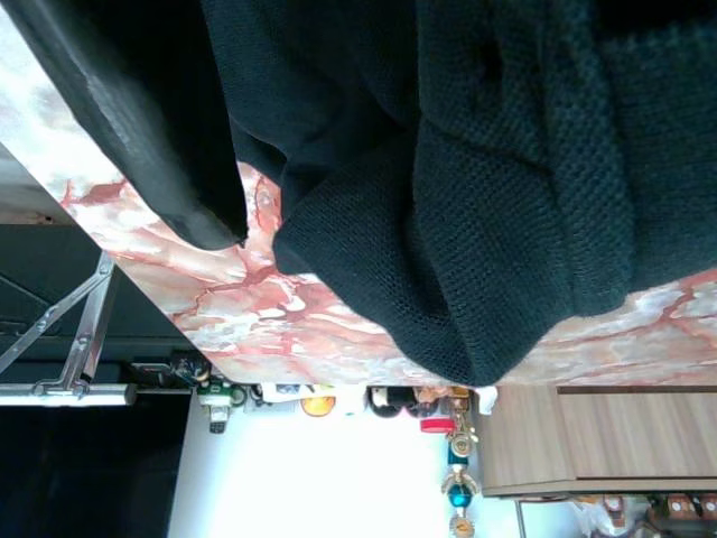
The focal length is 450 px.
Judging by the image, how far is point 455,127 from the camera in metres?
0.06

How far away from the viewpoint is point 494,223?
0.06 m

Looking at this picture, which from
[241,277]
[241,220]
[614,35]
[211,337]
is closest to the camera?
[614,35]

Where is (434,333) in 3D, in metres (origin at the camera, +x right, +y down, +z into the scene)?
(0.012, 0.010, 0.078)

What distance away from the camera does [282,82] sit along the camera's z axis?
0.371 ft

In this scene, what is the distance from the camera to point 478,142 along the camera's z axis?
0.06 metres

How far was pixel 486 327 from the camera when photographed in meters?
0.07

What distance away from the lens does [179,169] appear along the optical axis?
6.8 centimetres

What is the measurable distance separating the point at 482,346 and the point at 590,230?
0.02 m

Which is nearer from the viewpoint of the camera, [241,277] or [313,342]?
[241,277]

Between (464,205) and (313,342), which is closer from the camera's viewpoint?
(464,205)

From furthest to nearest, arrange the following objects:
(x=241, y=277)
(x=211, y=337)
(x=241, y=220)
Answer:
(x=211, y=337) → (x=241, y=277) → (x=241, y=220)

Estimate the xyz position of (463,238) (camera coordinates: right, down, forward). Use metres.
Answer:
(0.015, -0.005, 0.065)

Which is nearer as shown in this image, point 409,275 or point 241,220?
point 409,275

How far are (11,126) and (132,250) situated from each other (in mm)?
133

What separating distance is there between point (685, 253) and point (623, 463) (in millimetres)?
1035

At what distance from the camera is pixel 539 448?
1.02 meters

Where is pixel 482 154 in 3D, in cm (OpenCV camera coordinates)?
(1.6, -1.6, 6.1)

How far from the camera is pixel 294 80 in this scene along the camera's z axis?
112mm

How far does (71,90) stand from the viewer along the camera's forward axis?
0.06 m
